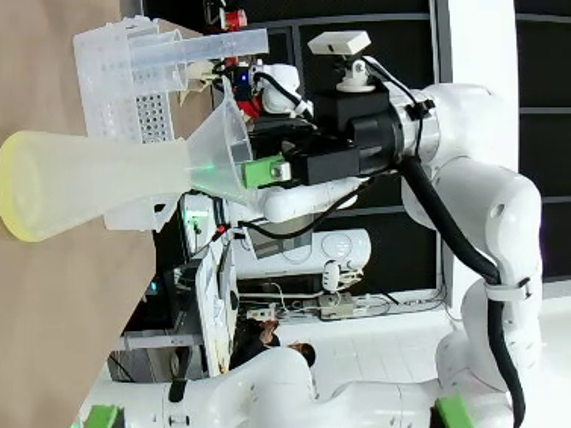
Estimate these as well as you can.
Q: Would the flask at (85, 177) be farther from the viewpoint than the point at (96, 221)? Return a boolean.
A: False
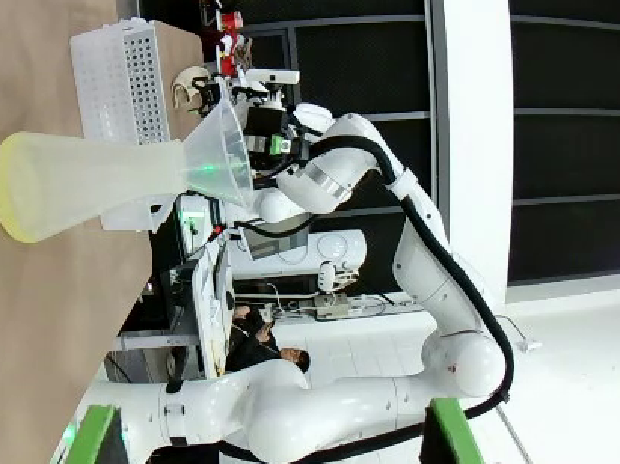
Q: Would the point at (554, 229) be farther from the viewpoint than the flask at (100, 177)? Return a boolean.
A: True
